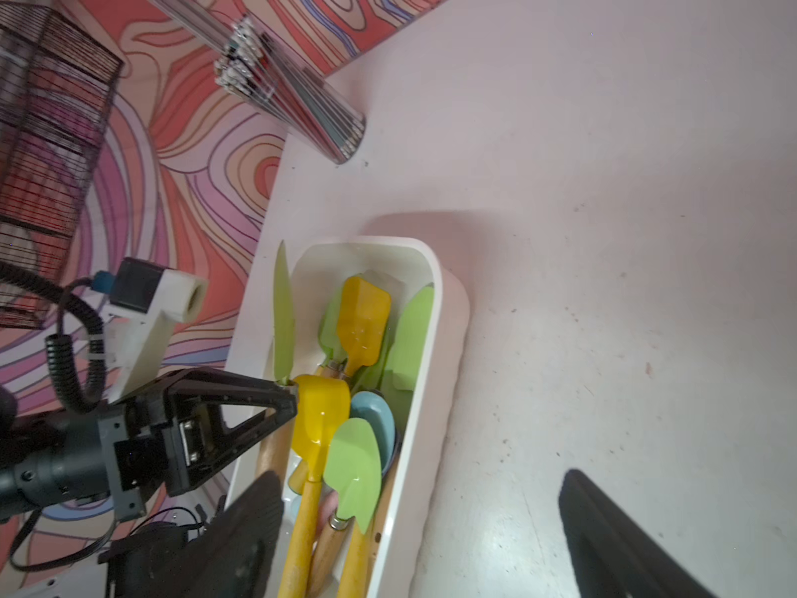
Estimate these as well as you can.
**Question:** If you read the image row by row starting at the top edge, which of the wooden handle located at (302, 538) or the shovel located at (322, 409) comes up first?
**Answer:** the shovel

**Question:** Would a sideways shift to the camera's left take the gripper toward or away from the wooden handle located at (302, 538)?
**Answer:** toward

